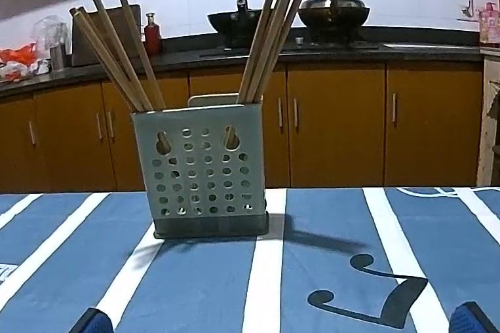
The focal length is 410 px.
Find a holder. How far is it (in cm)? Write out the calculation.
Pixel: (201, 153)
Opposite edges: (142, 170), (263, 163)
Apparent size = sqrt((263 - 142)**2 + (170 - 163)**2) = 121 px
Actual size ~ 13.1 cm
Distance from the camera = focal length * actual size / apparent size = 410 * 13.1 / 121 = 44.4 cm
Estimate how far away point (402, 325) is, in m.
0.296
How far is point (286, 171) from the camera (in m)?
1.658
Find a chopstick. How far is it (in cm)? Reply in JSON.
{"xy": [259, 31], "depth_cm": 35.0}
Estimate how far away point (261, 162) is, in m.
0.418
